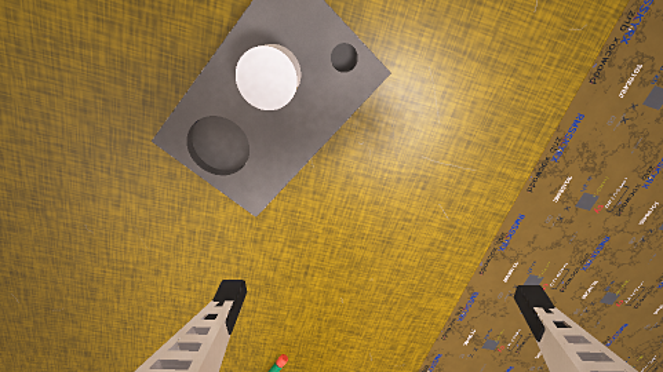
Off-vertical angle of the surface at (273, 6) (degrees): 90 degrees
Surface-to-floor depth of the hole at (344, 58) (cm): 1.3 cm
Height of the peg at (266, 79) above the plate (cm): 3.2 cm
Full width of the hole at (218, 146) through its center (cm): 4.1 cm
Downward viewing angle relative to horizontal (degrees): 66 degrees
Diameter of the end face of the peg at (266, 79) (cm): 3.2 cm
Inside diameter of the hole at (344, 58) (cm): 1.7 cm
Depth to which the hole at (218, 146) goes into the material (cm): 1.0 cm
